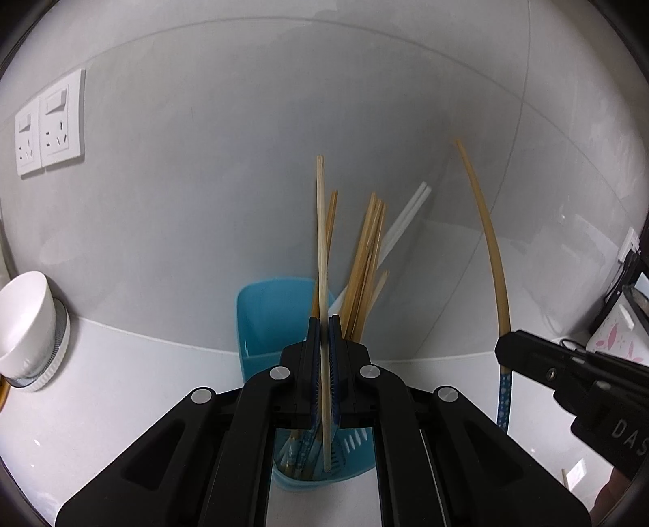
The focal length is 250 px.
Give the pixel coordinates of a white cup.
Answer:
[26,316]

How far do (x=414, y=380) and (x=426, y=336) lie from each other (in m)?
0.062

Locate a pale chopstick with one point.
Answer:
(321, 243)

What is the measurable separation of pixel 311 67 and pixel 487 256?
252 mm

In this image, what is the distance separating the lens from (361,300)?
0.156 meters

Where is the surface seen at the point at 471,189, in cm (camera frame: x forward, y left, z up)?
(18.7, -13.1, 6.9)

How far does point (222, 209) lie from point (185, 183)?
0.128 ft

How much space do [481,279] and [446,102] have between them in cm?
20.4

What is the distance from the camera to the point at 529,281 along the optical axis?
0.901ft

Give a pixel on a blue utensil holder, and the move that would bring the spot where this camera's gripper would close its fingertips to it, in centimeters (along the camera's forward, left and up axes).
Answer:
(264, 320), offset (7.6, 5.4, -1.3)

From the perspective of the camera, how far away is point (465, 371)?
30.5cm

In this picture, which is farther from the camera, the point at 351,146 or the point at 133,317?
the point at 133,317

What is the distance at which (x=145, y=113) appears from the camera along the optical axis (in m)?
0.122

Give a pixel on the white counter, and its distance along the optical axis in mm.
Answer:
(134, 373), 210 mm

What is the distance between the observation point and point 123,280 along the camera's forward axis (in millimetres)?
204

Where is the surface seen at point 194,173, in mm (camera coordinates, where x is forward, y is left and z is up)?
(158, 101, 70)

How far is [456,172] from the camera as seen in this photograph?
6.99 inches

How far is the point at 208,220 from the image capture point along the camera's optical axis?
182mm

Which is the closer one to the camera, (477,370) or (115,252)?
(115,252)

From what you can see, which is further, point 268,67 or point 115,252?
point 115,252

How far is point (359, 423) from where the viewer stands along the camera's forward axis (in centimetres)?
6.7
